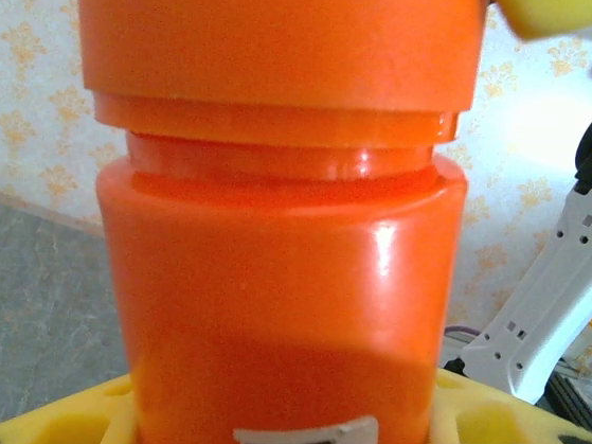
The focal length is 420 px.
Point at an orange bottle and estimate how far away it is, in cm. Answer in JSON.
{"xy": [287, 298], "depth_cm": 4.9}
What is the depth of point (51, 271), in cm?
51.9
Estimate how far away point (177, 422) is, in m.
0.06
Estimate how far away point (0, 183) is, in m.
0.67
